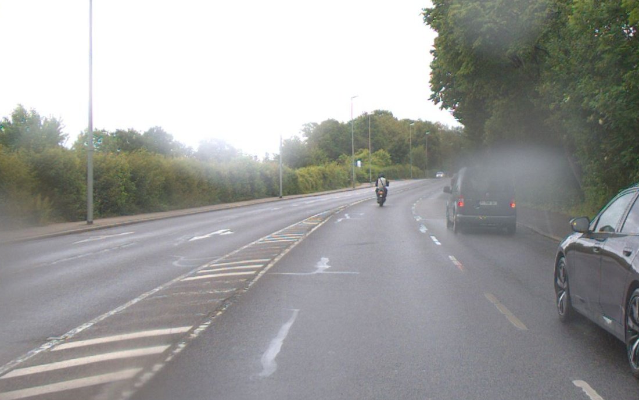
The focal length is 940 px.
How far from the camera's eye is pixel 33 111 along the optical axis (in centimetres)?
4626

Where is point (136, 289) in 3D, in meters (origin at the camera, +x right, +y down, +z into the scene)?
(-2.48, 1.16, 13.04)

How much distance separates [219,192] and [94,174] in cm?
1872

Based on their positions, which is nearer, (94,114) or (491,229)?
(491,229)

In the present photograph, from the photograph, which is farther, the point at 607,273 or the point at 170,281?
the point at 170,281

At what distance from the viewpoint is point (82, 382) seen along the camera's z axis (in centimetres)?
704

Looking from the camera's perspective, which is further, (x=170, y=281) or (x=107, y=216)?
(x=107, y=216)

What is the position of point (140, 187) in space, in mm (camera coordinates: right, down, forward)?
(-7974, -539, 42503)

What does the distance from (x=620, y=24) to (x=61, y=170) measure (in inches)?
771

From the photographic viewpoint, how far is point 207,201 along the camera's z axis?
54.3 metres

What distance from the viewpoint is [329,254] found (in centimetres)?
1924

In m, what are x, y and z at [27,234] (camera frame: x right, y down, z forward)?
(-8.43, 0.92, 27.87)

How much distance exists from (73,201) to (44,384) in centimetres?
2804

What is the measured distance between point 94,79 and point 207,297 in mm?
22540

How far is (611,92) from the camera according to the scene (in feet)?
85.3

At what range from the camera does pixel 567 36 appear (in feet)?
102

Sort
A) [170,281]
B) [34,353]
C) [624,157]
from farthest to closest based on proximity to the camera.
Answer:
[624,157]
[170,281]
[34,353]

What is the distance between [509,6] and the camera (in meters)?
32.7

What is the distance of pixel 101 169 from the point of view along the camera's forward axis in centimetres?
3794

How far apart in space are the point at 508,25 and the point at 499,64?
3.29 m

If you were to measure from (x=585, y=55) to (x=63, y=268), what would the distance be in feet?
62.9

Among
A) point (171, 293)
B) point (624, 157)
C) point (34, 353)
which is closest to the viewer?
point (34, 353)

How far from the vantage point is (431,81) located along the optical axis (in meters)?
70.2
